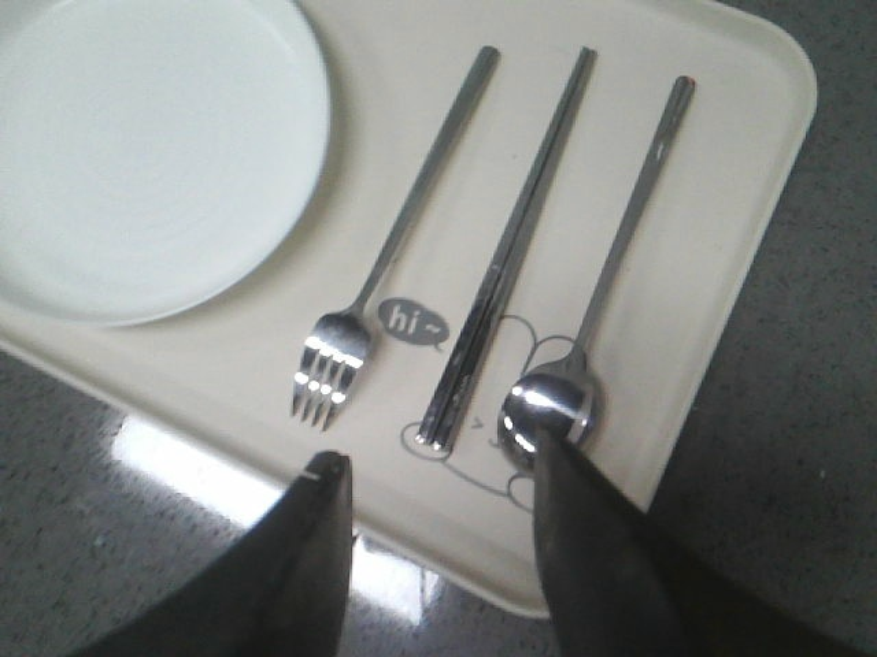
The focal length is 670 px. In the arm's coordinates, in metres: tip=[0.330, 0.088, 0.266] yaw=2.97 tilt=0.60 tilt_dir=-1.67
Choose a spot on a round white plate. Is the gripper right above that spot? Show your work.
Round white plate: at (166, 122)
Going straight down, the gripper lands at: (469, 486)
Error right in the picture ≈ -0.131 m
Error up in the picture ≈ 0.161 m
Picture right, in the arm's axes = (cos(yaw), sin(yaw)) = (cos(2.97), sin(2.97)) = (-0.985, 0.171)
Picture up, in the arm's axes = (-sin(yaw), cos(yaw)) = (-0.171, -0.985)
Move = error right * picture right + error up * picture up = -0.131 * (-0.985, 0.171) + 0.161 * (-0.171, -0.985) = (0.102, -0.181) m
New position = tip + move = (0.330, 0.088) + (0.102, -0.181) = (0.432, -0.093) m
Distance to move = sqrt(0.102^2 + (-0.181)^2) = 0.208 m
Lined up (within 0.02 m)? 0.208 >= 0.02, so no
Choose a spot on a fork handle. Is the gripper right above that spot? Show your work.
Fork handle: at (470, 92)
Going straight down, the gripper lands at: (469, 486)
Error right in the picture ≈ 0.006 m
Error up in the picture ≈ 0.170 m
Picture right, in the arm's axes = (cos(yaw), sin(yaw)) = (cos(2.97), sin(2.97)) = (-0.985, 0.171)
Picture up, in the arm's axes = (-sin(yaw), cos(yaw)) = (-0.171, -0.985)
Move = error right * picture right + error up * picture up = 0.006 * (-0.985, 0.171) + 0.170 * (-0.171, -0.985) = (-0.035, -0.166) m
New position = tip + move = (0.330, 0.088) + (-0.035, -0.166) = (0.295, -0.078) m
Distance to move = sqrt((-0.035)^2 + (-0.166)^2) = 0.170 m
Lined up (within 0.02 m)? 0.170 >= 0.02, so no
